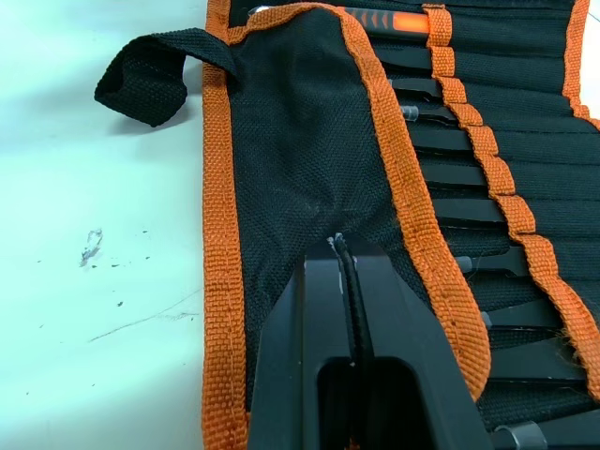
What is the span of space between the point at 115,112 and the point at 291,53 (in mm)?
66

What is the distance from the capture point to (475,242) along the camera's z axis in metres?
0.11

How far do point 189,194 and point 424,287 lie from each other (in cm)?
7.3

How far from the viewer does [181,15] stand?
154mm

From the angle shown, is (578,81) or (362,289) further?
(578,81)

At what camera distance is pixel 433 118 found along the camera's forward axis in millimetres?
141

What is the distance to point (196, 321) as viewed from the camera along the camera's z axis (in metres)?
0.09

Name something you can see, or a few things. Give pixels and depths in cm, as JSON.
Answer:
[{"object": "black strap", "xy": [151, 80], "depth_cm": 12.1}]

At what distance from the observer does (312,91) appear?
0.13m

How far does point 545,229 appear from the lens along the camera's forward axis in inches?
4.66

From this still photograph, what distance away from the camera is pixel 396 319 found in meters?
0.06

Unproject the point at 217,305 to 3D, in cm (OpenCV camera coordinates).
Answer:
(-2.1, 2.2, 9.6)

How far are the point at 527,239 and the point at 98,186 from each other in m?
0.13

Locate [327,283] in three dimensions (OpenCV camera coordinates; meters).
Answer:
(0.006, 0.012, 0.071)

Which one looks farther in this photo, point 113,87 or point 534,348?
point 113,87

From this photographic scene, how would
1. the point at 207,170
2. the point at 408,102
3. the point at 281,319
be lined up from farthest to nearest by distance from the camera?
the point at 408,102, the point at 207,170, the point at 281,319

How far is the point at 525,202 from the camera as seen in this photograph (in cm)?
12.3
